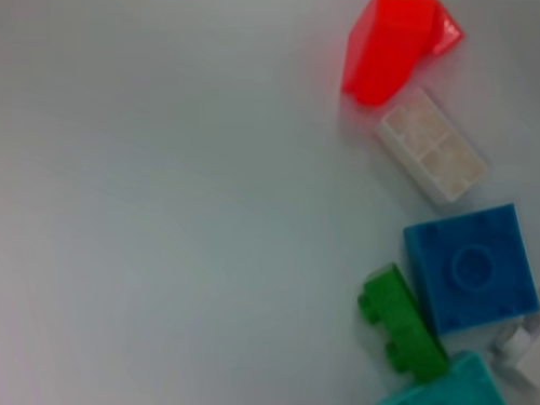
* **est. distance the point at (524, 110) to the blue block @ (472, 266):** 6 cm
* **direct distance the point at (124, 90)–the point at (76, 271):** 5 cm
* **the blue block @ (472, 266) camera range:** 18 cm
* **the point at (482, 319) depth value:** 18 cm
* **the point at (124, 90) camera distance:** 19 cm
